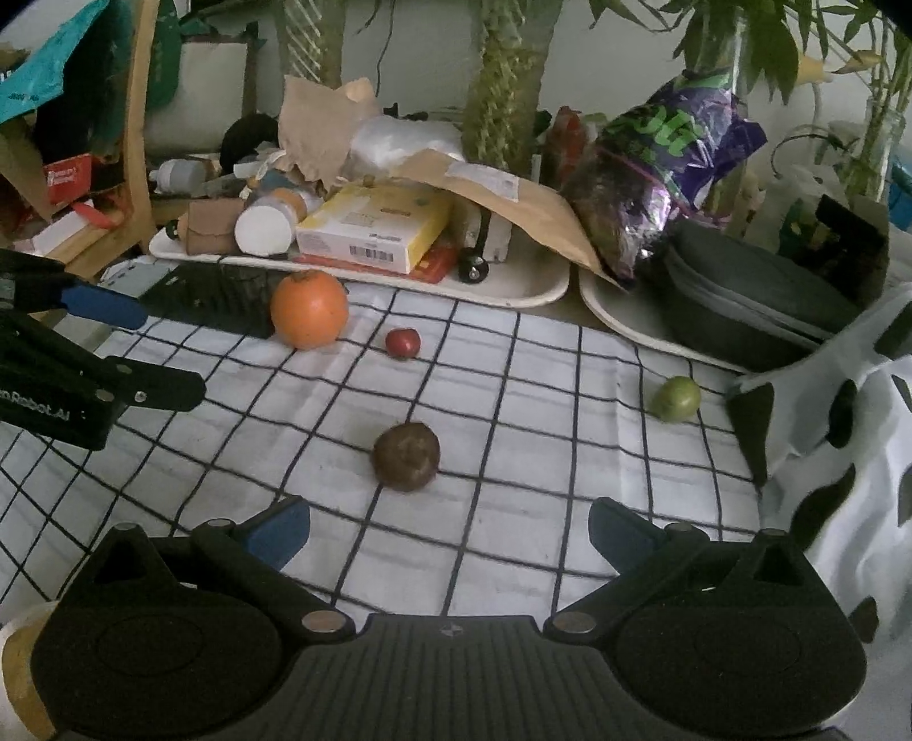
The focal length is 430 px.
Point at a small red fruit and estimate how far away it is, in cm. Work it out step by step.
Location: (403, 343)
Edges: (385, 343), (420, 343)
Size in pixels = 420 - 385 = 35 px
Physical size ~ 2.2 cm
Distance from the camera = focal length * physical size / size in pixels = 430 * 2.2 / 35 = 27.0 cm
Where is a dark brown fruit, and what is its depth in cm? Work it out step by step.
Location: (406, 451)
Edges: (374, 469), (439, 447)
Size in pixels = sqrt((439 - 374)**2 + (469 - 447)**2) = 69 px
Physical size ~ 3.3 cm
Distance from the camera = focal length * physical size / size in pixels = 430 * 3.3 / 69 = 20.6 cm
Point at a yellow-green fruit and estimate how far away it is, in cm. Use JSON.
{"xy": [676, 402], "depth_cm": 23.4}
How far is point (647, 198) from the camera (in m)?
0.28
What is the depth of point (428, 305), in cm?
30.5
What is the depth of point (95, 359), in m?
0.11
